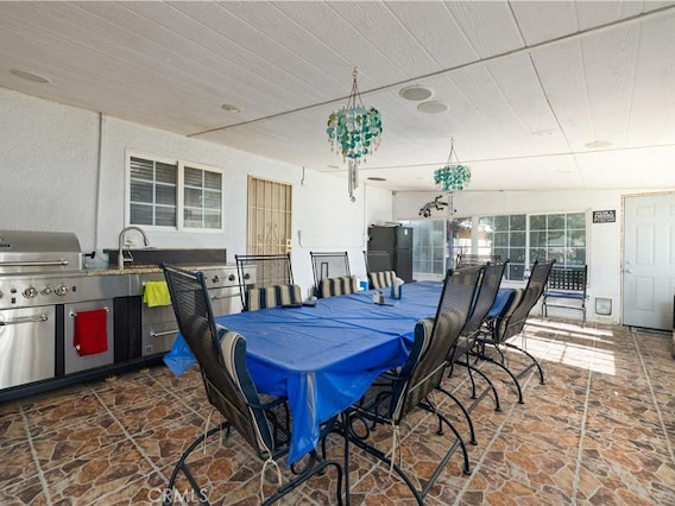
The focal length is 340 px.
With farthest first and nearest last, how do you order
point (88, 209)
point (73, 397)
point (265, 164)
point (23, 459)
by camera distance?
point (265, 164) → point (88, 209) → point (73, 397) → point (23, 459)

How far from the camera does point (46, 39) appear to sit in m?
2.07

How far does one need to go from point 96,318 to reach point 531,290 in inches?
155

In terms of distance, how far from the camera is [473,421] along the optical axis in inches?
100

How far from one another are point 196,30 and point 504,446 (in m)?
3.22

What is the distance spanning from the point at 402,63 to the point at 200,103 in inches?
73.2

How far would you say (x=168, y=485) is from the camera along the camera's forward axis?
173cm

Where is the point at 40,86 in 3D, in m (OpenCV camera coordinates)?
(-2.51, -1.41, 2.74)

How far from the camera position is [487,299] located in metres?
2.49

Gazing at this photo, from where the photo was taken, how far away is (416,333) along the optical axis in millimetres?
1568

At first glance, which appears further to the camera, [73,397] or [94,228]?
[94,228]

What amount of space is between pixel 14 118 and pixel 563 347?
6.44 meters

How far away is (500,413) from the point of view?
266cm

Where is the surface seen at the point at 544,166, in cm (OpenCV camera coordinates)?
(283, -118, 477)

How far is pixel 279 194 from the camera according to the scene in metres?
5.43

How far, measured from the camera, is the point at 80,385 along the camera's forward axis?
287 cm

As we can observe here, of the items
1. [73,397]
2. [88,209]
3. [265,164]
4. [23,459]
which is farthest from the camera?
[265,164]

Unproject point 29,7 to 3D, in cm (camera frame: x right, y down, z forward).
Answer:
(-169, -135, 177)

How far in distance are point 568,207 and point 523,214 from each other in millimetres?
703

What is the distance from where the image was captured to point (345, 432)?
69.7 inches

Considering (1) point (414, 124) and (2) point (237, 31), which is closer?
(2) point (237, 31)

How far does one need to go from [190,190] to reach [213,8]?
2.75 meters

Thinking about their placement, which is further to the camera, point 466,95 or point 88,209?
point 88,209
